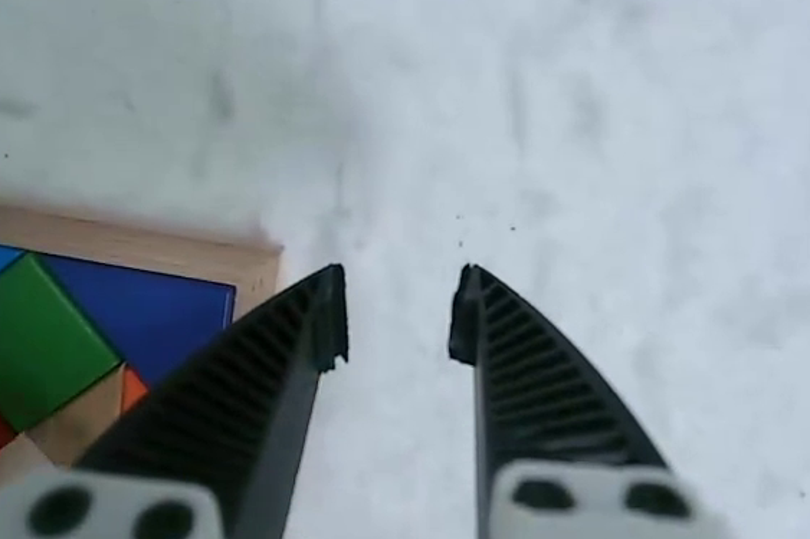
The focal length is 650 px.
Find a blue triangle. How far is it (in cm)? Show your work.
Location: (157, 316)
Edges: (123, 360), (138, 270)
Size in pixels = √((138 - 123)² + (360 - 270)²) = 91 px
Real size ≈ 2.4 cm
Distance = focal length × real size / size in pixels = 650 × 2.4 / 91 = 17.1 cm
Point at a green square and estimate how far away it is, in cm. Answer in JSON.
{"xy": [19, 338], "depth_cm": 16.4}
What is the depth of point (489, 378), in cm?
10.1
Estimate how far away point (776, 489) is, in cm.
18.4
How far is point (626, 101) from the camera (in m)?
0.166
